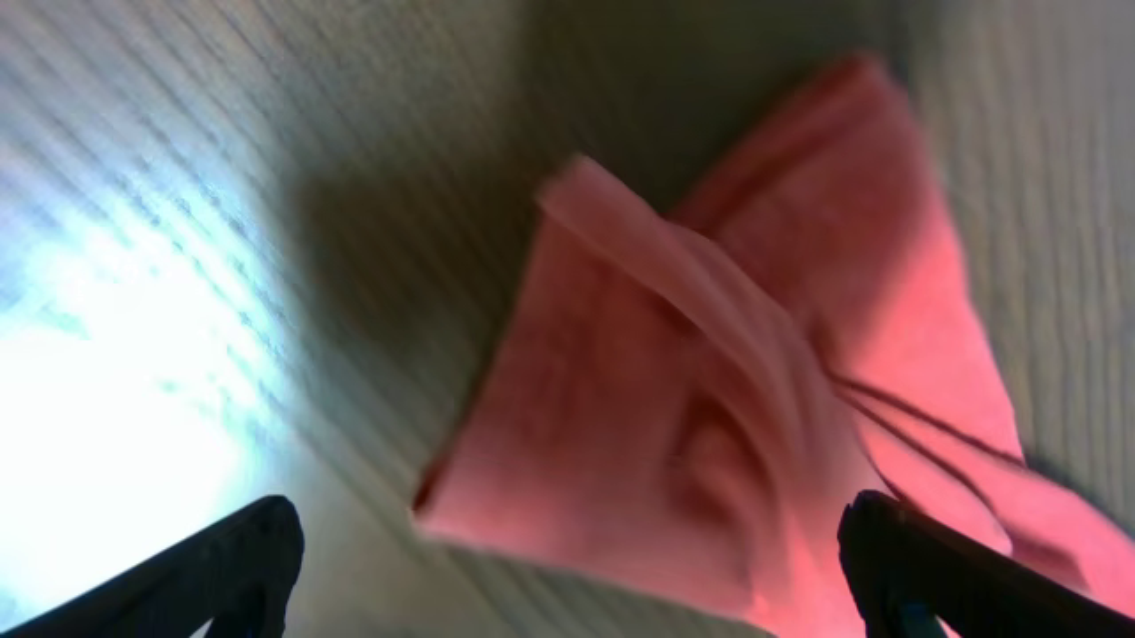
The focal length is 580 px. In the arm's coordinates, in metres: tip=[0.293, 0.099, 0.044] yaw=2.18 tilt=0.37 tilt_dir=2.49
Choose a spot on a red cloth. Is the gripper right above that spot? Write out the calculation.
Red cloth: at (742, 374)
Spot straight below the gripper: (490, 380)
Gap right in the image ≈ 0.070 m
Gap up in the image ≈ -0.005 m
Image right, in the arm's axes = (cos(yaw), sin(yaw)) = (cos(2.18), sin(2.18)) = (-0.572, 0.820)
Image up, in the arm's axes = (-sin(yaw), cos(yaw)) = (-0.820, -0.572)
Move = gap right × image right + gap up × image up = 0.070 × (-0.572, 0.820) + (-0.005) × (-0.820, -0.572) = (-0.036, 0.060) m
New position = tip + move = (0.293, 0.099) + (-0.036, 0.060) = (0.257, 0.159) m
Length of the move = √((-0.036)² + 0.060²) = 0.070 m
Lined up (within 0.02 m)? 0.070 ≥ 0.02, so no
